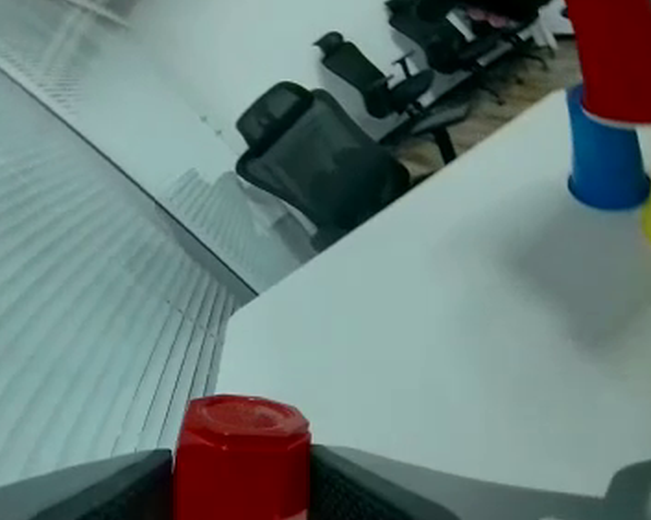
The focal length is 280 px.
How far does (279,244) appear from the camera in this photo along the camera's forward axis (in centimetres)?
108.9

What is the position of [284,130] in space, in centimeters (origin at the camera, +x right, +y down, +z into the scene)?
(-14.7, -54.4, 113.4)

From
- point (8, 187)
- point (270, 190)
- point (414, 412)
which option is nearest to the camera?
point (414, 412)

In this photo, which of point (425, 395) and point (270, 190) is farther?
point (270, 190)

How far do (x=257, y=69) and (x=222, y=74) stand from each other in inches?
12.07

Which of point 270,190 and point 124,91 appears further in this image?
point 270,190

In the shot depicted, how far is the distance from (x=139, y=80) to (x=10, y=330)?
1.185 m

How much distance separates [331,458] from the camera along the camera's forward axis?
0.251 ft

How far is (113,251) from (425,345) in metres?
0.386

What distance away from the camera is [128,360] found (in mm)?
237

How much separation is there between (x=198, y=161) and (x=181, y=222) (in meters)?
0.482

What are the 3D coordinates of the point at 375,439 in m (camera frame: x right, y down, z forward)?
(0.038, 0.115, 0.162)

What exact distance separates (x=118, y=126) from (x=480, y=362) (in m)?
0.783

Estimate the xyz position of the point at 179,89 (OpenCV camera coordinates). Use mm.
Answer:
(-772, -1040, 1389)

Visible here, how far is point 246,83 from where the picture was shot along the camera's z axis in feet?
7.415

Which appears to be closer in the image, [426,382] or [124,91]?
[426,382]

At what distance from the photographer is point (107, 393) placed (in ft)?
0.630

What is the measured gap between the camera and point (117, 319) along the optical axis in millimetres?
255

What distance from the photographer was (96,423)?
16.3cm

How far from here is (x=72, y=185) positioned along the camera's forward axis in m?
0.304

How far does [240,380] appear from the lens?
0.914 ft

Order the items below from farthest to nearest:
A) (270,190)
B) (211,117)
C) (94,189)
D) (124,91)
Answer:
(211,117)
(270,190)
(124,91)
(94,189)

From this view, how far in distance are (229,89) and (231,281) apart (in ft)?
7.828
